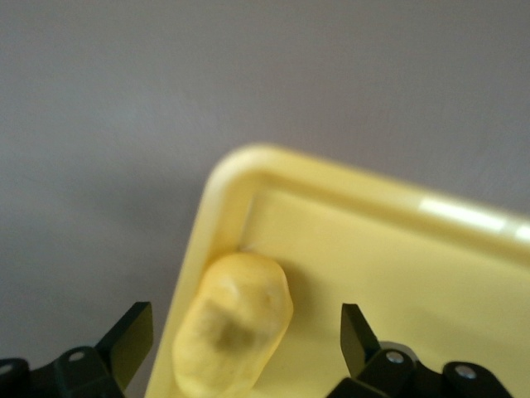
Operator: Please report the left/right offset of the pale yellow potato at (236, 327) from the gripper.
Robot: left by 8 millimetres
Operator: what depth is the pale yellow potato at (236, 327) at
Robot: 193 millimetres
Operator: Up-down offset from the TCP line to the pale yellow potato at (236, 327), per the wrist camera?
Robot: down by 16 millimetres
